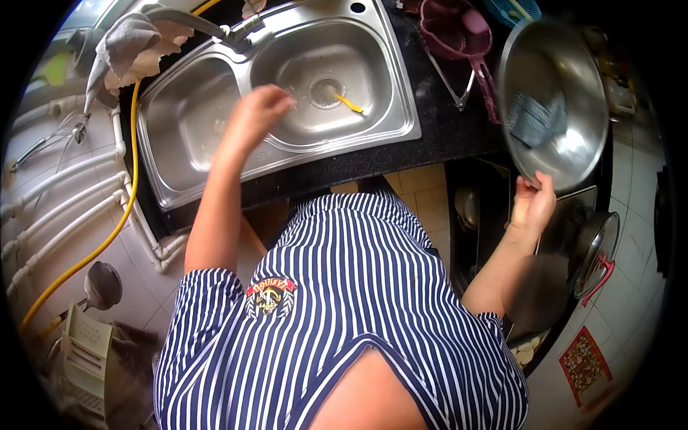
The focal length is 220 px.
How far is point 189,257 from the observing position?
28.6 centimetres

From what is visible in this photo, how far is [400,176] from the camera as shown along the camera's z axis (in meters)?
1.227

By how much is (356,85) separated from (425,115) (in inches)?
9.17

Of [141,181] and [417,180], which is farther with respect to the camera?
[417,180]

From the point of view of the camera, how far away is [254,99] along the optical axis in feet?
0.860

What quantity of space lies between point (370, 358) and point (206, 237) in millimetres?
268

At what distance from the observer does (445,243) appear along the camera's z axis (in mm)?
1342

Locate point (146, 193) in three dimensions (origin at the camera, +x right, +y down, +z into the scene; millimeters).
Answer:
(-556, -85, 465)

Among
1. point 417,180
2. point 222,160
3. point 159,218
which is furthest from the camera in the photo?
point 417,180

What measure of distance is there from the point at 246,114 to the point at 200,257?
220 mm

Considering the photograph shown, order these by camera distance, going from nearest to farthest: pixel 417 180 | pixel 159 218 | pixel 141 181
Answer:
1. pixel 141 181
2. pixel 159 218
3. pixel 417 180

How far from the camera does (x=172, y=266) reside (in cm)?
52.5

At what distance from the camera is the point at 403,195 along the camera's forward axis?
4.092ft

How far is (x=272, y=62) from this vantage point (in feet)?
1.376

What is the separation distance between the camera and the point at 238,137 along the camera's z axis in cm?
26.6

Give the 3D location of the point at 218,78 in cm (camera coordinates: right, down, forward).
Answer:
(-35.8, -44.2, 49.9)

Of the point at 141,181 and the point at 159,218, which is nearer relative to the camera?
the point at 141,181

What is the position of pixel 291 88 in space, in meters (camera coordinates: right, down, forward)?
(-0.117, -0.361, 0.509)

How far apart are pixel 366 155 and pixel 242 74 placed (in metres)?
0.335

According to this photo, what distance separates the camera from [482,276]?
319 mm

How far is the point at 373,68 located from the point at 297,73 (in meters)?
0.208

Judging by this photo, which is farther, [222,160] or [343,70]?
[343,70]

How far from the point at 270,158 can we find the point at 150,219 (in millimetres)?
429
